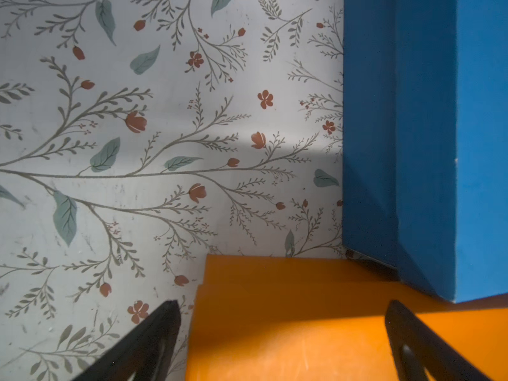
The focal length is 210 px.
(1) What planar move lines the claw up with the blue box at x=502, y=132, no forward motion?
a: right 14.4 centimeters / down 5.7 centimeters b: right 14.4 centimeters / up 5.7 centimeters c: left 14.4 centimeters / up 5.7 centimeters d: left 14.4 centimeters / down 5.7 centimeters
Solution: b
(2) how far forward must the claw go to be level with the blue box at x=502, y=132
a: 7.6 centimeters b: 13.3 centimeters
Solution: a
